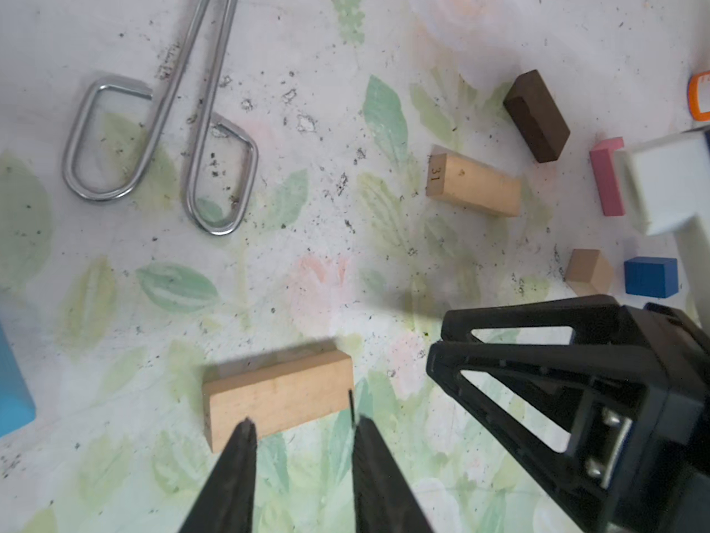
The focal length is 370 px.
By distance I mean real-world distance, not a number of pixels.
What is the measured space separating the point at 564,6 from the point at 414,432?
0.342 meters

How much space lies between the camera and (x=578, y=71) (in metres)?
0.342

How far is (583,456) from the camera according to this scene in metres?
0.163

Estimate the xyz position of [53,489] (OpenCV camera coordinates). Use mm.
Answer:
(-118, 82, 141)

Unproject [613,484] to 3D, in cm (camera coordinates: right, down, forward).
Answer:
(8.7, 6.9, 14.9)

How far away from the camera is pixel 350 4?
0.668 feet

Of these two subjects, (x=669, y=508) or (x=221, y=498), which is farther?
(x=669, y=508)

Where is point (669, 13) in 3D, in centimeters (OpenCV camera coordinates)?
(34.5, -26.4, 44.2)

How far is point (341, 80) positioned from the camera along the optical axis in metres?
0.203

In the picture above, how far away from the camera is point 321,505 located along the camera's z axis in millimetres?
216

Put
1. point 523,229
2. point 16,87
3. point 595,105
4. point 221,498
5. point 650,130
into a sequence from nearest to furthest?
1. point 221,498
2. point 16,87
3. point 523,229
4. point 595,105
5. point 650,130

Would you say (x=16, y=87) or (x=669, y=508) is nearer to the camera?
(x=16, y=87)

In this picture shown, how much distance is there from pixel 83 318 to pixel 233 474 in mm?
109

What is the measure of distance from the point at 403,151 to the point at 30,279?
0.648ft

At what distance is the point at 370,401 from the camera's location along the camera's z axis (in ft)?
0.755

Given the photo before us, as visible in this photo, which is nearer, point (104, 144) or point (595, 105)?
point (104, 144)

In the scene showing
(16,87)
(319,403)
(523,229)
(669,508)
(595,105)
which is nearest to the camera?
(16,87)

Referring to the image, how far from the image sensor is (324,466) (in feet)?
0.706

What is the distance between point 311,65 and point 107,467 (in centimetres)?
20.0

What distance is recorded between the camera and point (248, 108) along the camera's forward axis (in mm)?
174

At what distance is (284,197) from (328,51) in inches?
3.19

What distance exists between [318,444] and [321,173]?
137mm

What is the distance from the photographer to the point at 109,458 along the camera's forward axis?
5.98 inches
